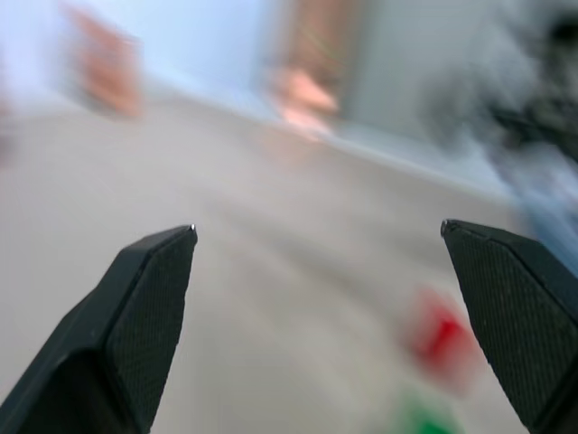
Prompt: Work out how far point (60,330) is from the camera's viewpoint. Answer in cm. Answer in a sentence.
Response: The camera is 6 cm from point (60,330).

Prompt: So how far is point (522,248) from point (60,330)? Answer in cm. Tell me briefly.
Response: Approximately 9 cm.

Prompt: Give the depth of point (470,266) relative to the camera. Answer in cm. Answer in a sentence.
Response: It's about 9 cm away.

